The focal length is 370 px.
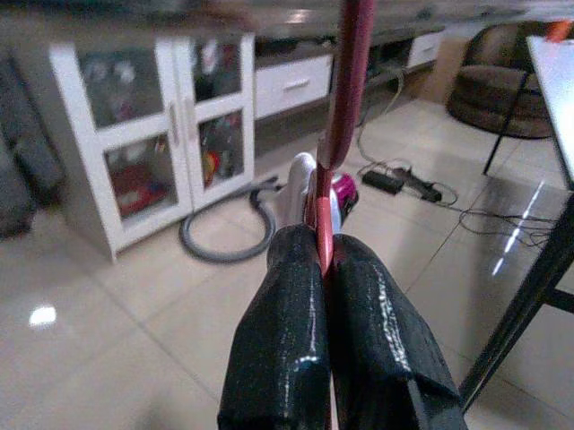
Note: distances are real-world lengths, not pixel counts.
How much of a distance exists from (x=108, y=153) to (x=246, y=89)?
20.62 inches

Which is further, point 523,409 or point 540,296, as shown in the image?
point 523,409

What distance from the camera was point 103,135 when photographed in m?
1.02

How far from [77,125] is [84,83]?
11.6 cm

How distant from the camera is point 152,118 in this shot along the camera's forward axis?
1.11 m

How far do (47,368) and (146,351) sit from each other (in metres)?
0.24

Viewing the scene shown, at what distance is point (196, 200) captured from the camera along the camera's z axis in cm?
135.3

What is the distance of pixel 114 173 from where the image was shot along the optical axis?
3.823 ft

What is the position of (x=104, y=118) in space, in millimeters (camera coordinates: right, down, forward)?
(-533, -271, 1041)

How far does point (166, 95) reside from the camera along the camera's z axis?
43.72 inches

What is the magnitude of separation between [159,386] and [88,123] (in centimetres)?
70.9

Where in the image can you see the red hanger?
(345, 107)

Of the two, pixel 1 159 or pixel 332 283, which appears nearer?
pixel 332 283

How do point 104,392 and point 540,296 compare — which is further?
point 104,392

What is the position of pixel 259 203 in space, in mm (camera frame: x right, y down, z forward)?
(-122, -37, 1461)

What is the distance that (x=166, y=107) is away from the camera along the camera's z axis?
3.693 feet

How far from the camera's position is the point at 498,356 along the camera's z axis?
0.57 m

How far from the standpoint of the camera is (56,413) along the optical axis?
0.85 meters
